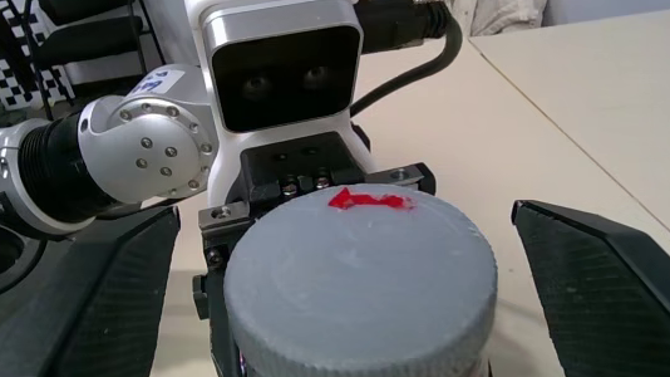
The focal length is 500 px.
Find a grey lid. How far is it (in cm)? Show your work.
Location: (360, 305)
Endpoints: (226, 295), (494, 295)
Apparent span = 494 − 226 = 268 px
True span ≈ 4.4 cm
Depth = focal length × true span ÷ apparent span = 500 × 4.4 ÷ 268 = 8.2 cm
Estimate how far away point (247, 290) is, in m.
0.083
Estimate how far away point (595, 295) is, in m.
0.075
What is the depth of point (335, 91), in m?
0.154
